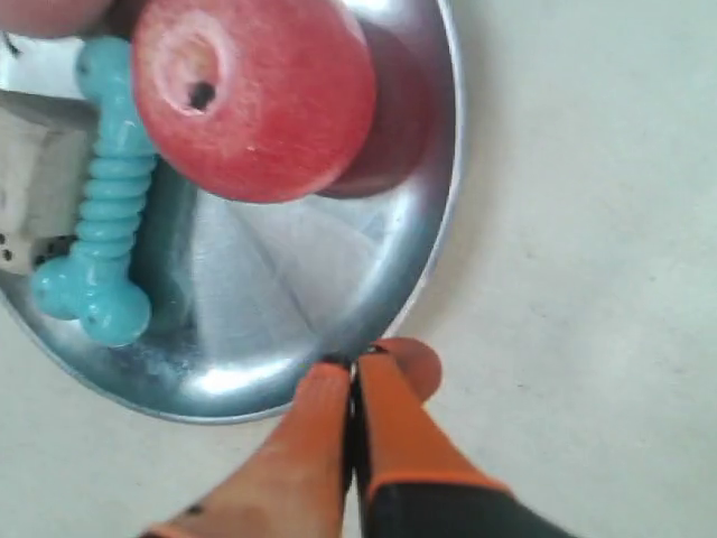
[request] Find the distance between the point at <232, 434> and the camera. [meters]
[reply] Roughly 0.273 m from the viewpoint.
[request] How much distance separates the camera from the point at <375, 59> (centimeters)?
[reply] Roughly 21.3 cm from the viewpoint.
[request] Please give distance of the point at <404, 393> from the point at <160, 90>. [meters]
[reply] Approximately 0.125 m.
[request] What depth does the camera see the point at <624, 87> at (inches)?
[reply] The point at <624, 87> sits about 7.7 in away.
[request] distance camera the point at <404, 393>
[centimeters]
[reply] It's about 9.7 cm away.
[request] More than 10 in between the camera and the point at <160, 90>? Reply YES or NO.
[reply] NO.
